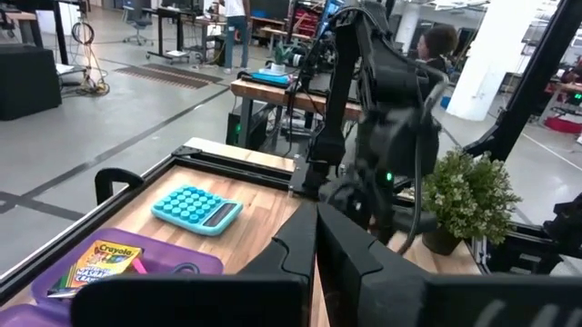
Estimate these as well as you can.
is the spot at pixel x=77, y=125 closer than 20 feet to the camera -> yes
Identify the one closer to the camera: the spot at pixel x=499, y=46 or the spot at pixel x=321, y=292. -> the spot at pixel x=321, y=292
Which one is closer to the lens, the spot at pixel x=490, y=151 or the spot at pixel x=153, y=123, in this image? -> the spot at pixel x=490, y=151
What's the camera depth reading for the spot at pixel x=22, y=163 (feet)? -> 7.3 feet
